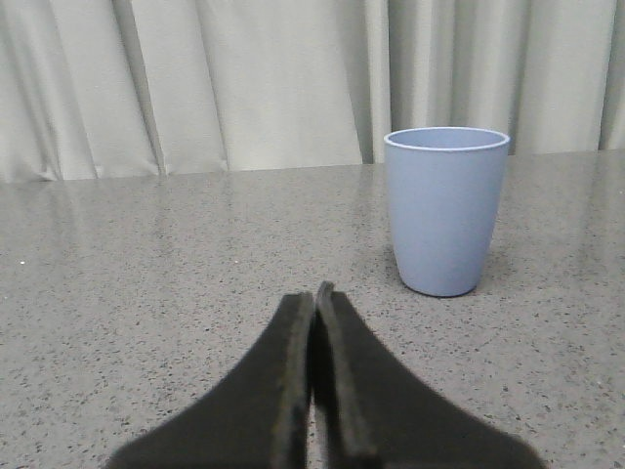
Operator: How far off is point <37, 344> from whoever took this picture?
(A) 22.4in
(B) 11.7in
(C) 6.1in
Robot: (B)
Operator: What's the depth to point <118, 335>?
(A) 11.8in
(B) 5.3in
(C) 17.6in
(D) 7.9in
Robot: (A)
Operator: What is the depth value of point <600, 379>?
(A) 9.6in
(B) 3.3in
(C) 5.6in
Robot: (A)
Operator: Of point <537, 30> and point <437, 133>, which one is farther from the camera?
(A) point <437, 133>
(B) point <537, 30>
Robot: (B)
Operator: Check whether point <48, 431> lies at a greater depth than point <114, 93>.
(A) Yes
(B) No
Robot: (B)
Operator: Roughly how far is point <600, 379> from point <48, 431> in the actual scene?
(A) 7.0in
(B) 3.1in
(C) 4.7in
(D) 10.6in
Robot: (D)
